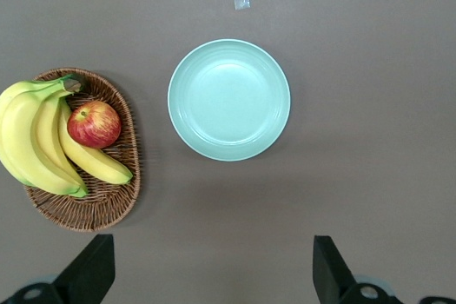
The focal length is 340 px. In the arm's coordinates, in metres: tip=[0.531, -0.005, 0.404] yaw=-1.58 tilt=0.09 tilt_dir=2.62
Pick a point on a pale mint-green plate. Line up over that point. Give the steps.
Pale mint-green plate: at (228, 89)
Where the gripper would land: (241, 111)
Offset right in the picture ≈ -0.020 m
Offset up in the picture ≈ 0.036 m
Picture right, in the arm's axes = (cos(yaw), sin(yaw)) = (cos(-1.58), sin(-1.58)) = (-0.009, -1.000)
Picture up, in the arm's axes = (-sin(yaw), cos(yaw)) = (1.000, -0.009)
Move = offset right · picture right + offset up · picture up = -0.020 · (-0.009, -1.000) + 0.036 · (1.000, -0.009) = (0.036, 0.020) m
New position = tip + move = (0.531, -0.005) + (0.036, 0.020) = (0.567, 0.015) m
Distance to move = √(0.036² + 0.020²) = 0.041 m
Lined up before the move (within 0.02 m)? 0.041 ≥ 0.02, so no
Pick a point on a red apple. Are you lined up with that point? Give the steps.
Red apple: at (93, 123)
Where the gripper would land: (241, 111)
Offset right in the picture ≈ -0.228 m
Offset up in the picture ≈ -0.008 m
Picture right, in the arm's axes = (cos(yaw), sin(yaw)) = (cos(-1.58), sin(-1.58)) = (-0.009, -1.000)
Picture up, in the arm's axes = (-sin(yaw), cos(yaw)) = (1.000, -0.009)
Move = offset right · picture right + offset up · picture up = -0.228 · (-0.009, -1.000) + (-0.008) · (1.000, -0.009) = (-0.006, 0.228) m
New position = tip + move = (0.531, -0.005) + (-0.006, 0.228) = (0.525, 0.223) m
Distance to move = √((-0.006)² + 0.228²) = 0.228 m
Lined up (within 0.02 m)? 0.228 ≥ 0.02, so no
